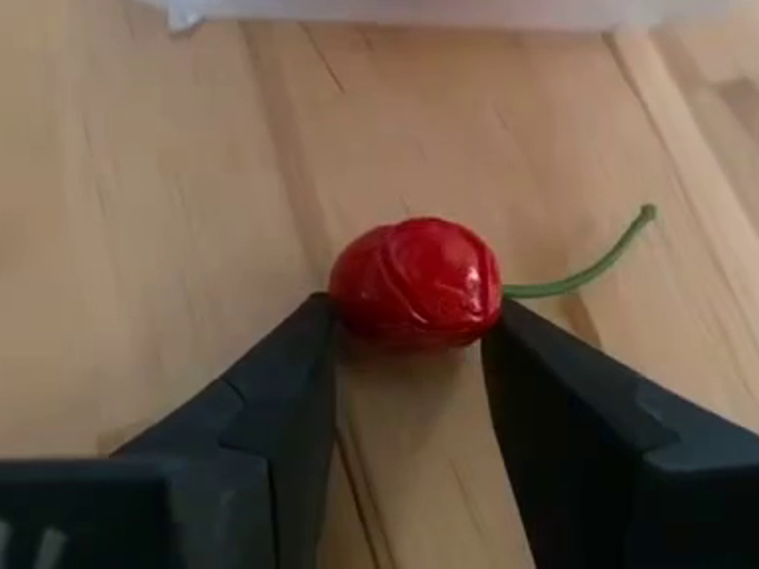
**If I want to set a napkin beside the red cherry near (416, 277) on the side facing the green stem near (586, 275), which side of the red cherry near (416, 277) is that in the image, right or left?**
right

**Tap the green stem near (586, 275) on its side farthest from the red cherry near (416, 277). Does it scoot left or right as the camera sees it?**
left

